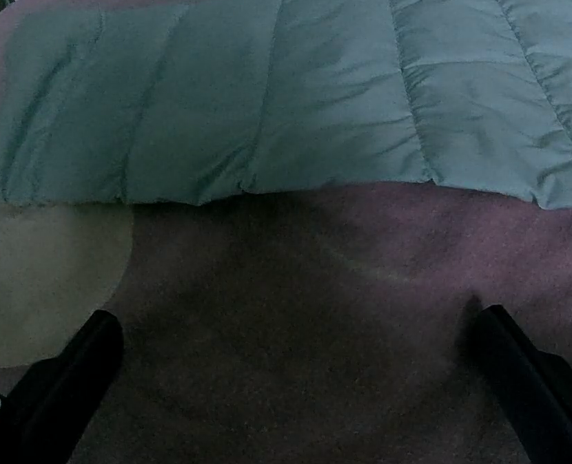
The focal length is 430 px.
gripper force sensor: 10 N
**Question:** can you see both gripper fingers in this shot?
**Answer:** Yes, one shows at the lower left and one at the lower right.

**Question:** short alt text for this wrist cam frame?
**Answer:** Teal puffer item on purplish cloth

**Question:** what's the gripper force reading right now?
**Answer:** The gripper force sensor reads 10 N.

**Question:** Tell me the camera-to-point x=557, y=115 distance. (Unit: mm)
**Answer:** Around 122 mm

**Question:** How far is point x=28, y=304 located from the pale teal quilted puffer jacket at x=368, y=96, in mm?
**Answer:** Around 144 mm

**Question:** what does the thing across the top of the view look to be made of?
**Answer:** Padded, shiny synthetic fabric

